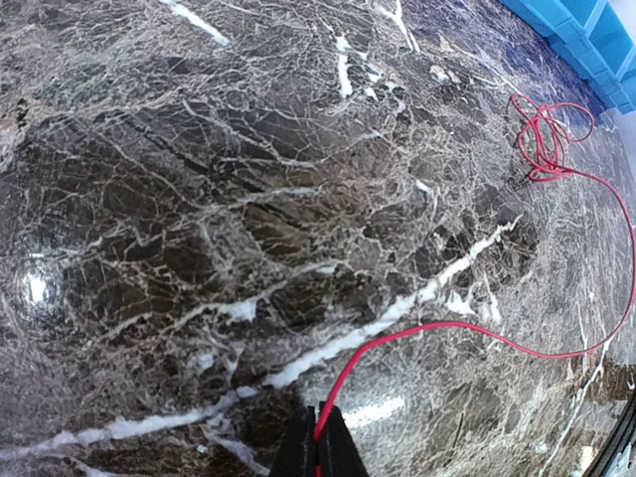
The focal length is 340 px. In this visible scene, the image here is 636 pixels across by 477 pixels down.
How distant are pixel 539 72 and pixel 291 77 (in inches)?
11.87

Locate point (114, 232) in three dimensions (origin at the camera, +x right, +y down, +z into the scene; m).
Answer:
(-0.057, -0.002, 0.089)

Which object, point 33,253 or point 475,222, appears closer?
point 33,253

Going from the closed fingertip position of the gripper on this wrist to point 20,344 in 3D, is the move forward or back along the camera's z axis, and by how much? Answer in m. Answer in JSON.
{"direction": "back", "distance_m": 0.023}

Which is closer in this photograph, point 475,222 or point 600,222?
point 475,222

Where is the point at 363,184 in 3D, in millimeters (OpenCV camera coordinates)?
(21, -22, 130)

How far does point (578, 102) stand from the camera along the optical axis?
32.3cm

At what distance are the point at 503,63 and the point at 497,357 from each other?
0.750 feet

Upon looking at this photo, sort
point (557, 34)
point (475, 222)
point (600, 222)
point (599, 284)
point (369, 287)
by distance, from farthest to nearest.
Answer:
point (557, 34) → point (600, 222) → point (599, 284) → point (475, 222) → point (369, 287)

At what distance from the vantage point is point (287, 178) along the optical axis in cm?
11.7

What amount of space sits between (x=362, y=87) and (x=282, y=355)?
0.116m

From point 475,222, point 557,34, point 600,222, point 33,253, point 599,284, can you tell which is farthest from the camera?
point 557,34

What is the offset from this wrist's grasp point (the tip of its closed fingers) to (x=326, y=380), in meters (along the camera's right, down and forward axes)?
(0.003, -0.007, 0.015)

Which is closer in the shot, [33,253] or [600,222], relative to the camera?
[33,253]

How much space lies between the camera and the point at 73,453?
0.226 ft

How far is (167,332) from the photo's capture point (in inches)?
3.55

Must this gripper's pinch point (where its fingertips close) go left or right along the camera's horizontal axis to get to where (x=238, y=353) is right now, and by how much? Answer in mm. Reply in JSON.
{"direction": "left", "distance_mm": 24}

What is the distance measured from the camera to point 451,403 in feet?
0.424

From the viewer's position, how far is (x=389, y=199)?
13.4 centimetres

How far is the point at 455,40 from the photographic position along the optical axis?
0.195 m

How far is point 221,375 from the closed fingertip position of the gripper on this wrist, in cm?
3.2

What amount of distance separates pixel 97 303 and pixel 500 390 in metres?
0.180

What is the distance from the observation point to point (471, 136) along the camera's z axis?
0.172 m

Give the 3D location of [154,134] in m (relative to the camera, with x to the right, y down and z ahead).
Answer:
(-0.050, -0.034, 0.099)

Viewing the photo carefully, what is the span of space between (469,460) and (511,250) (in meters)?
0.114

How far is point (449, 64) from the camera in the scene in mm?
182

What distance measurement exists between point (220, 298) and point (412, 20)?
196 mm
